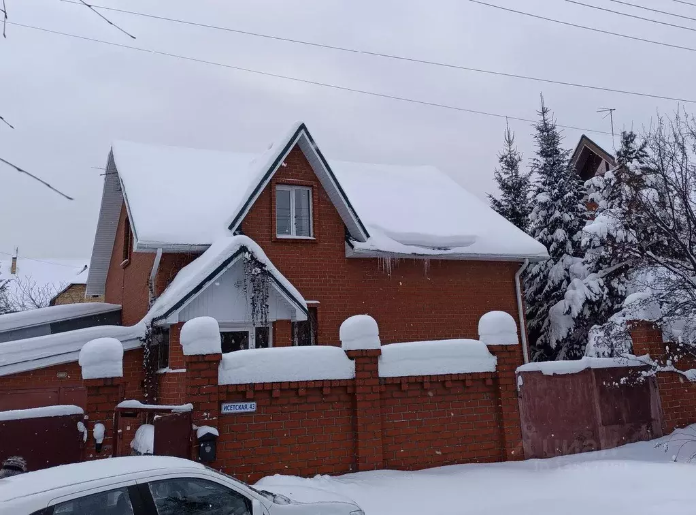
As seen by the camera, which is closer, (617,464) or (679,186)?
(617,464)

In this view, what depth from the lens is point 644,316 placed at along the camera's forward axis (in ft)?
31.7

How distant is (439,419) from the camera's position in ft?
25.6

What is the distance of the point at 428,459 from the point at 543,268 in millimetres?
11563

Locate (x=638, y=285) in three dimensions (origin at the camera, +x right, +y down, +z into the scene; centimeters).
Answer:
(639, 62, 1194)

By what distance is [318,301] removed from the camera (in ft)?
40.2

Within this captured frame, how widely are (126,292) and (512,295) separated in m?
10.4

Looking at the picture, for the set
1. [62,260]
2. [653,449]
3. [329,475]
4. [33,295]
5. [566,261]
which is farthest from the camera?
[62,260]

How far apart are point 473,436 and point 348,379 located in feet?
7.10

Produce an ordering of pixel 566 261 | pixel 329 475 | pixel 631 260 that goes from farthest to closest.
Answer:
pixel 566 261 → pixel 631 260 → pixel 329 475

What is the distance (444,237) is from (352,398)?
270 inches

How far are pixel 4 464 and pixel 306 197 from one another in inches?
337

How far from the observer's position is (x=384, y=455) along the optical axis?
292 inches

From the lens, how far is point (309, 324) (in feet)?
39.6

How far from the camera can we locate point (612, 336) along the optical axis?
10148 millimetres

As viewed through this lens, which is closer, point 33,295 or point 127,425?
point 127,425

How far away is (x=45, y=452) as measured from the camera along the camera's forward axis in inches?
246

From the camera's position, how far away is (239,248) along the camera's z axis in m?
9.97

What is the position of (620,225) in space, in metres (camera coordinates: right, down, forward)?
(5.70, -0.68, 11.34)

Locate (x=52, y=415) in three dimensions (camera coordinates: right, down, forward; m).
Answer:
(-3.49, 1.86, 6.40)

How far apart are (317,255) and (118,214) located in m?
7.46

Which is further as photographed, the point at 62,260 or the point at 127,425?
the point at 62,260

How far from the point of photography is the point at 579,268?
653 inches
